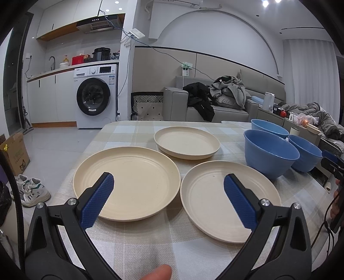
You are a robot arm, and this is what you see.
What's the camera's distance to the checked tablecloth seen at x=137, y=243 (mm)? 141
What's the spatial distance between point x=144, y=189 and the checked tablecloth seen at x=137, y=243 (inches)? 4.9
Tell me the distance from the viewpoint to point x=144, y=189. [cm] 25.5
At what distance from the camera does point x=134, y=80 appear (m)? 2.323
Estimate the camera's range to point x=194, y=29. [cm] 197.2
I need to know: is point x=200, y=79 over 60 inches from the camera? yes
